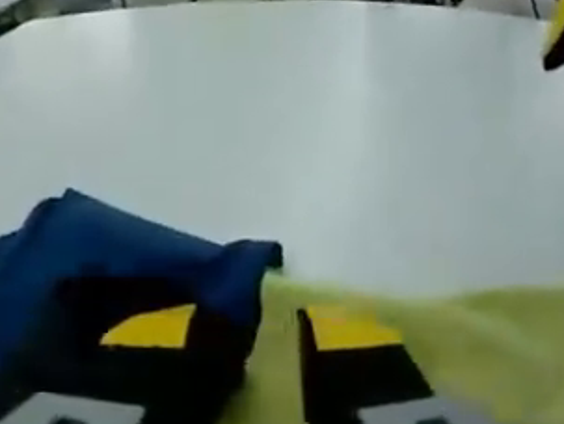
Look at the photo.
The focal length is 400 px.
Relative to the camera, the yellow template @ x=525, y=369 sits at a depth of 124 mm.
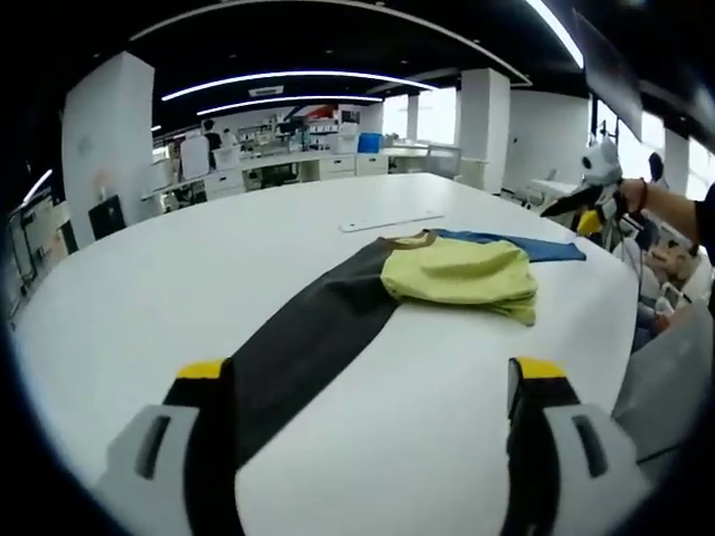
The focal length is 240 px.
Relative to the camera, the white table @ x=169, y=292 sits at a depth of 312 mm.
